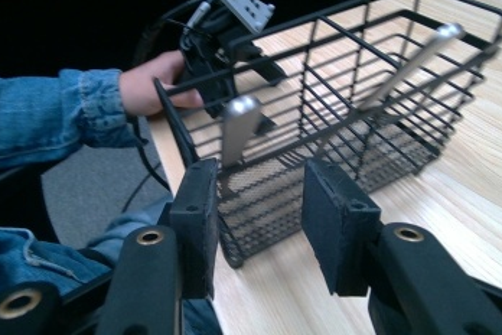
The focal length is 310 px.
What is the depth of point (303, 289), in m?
0.232
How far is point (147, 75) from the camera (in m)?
0.349
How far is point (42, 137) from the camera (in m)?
0.345
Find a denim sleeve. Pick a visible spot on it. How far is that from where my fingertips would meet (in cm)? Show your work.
Where the fingertips would meet: pixel (260, 179), depth: about 11.2 cm
Denim sleeve: pixel (10, 122), depth: about 33.0 cm
Forward = object depth - fingertip depth = 33.0 - 11.2 = 21.8 cm
Right of the fingertips: about -24.8 cm
Down from the fingertips: about -4.8 cm
Total distance = sqrt(forward^2 + right^2 + down^2) = sqrt(21.8^2 + (-24.8)^2 + (-4.8)^2) = 33.4 cm
